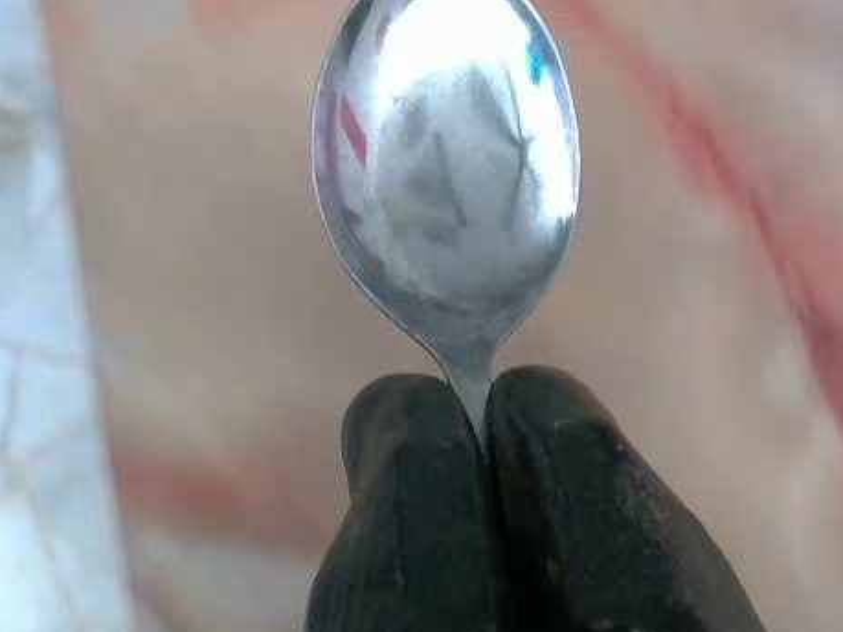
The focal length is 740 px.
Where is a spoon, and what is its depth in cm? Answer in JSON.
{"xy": [445, 166], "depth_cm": 10.5}
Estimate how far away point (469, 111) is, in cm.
10.5
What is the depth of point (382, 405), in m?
0.088
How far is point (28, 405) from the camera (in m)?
0.840
